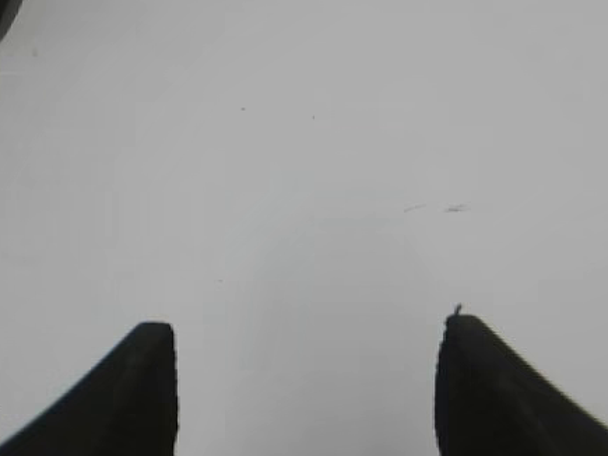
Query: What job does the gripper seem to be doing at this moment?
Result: No clear task is visible; the open gripper is just facing a mostly bare pale surface.
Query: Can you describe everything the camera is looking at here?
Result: The view is mostly a plain, pale grey-white surface with a few small dark marks on it. Two dark gripper fingers poke in from the bottom left and bottom right, and a bit of something dark shows in the top left corner. Nothing is held between the fingers.
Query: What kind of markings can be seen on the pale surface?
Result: A few small dark specks and short streaks
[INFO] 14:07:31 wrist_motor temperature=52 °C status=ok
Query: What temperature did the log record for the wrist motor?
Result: 52 °C
Query: Could you work out the distance between the point at x=591, y=224 and the table @ x=329, y=132? Reply in plain English.
Result: Approximately 6.3 in.
